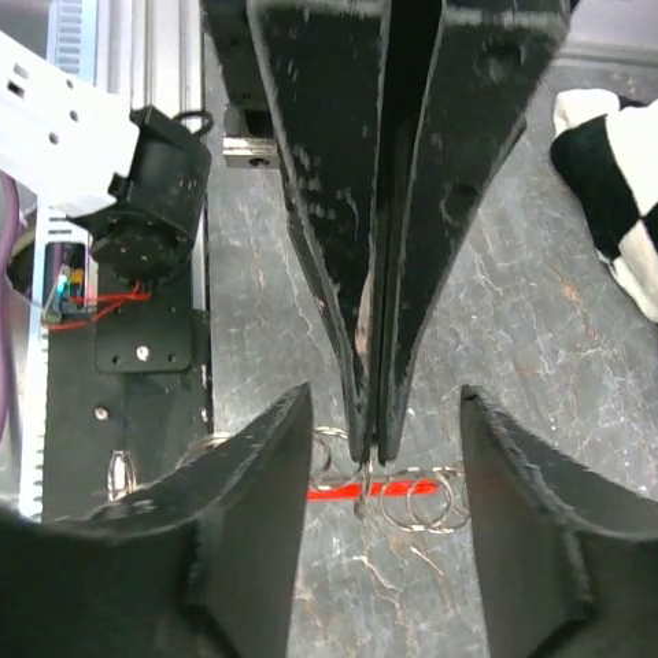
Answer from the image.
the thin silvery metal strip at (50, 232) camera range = 46.9 centimetres
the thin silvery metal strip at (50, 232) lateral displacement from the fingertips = left: 27.1 centimetres
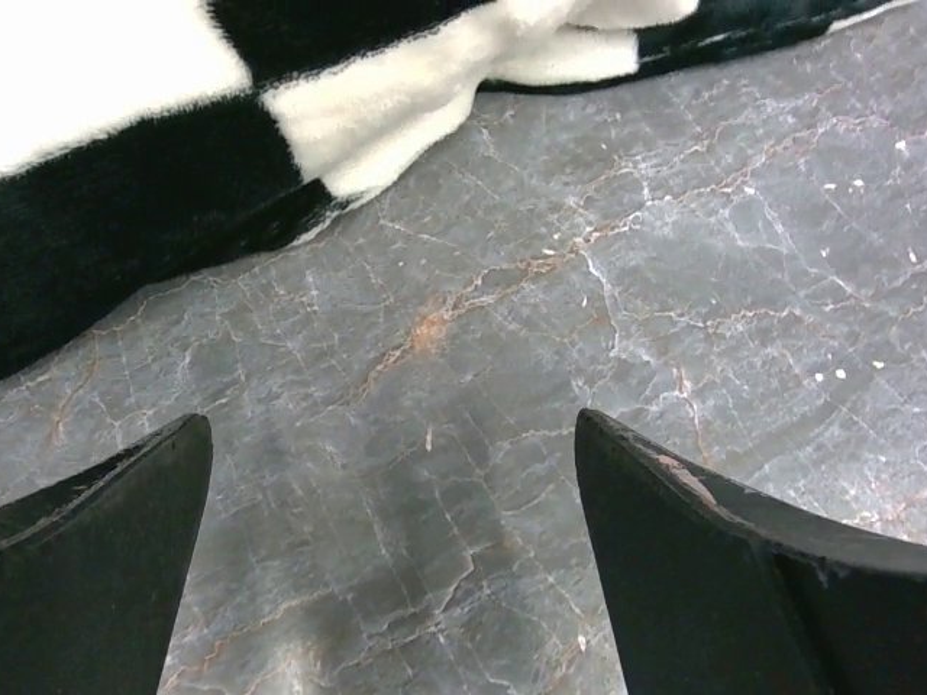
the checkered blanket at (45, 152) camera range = 13.2 centimetres
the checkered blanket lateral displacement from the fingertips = left: 7.3 centimetres
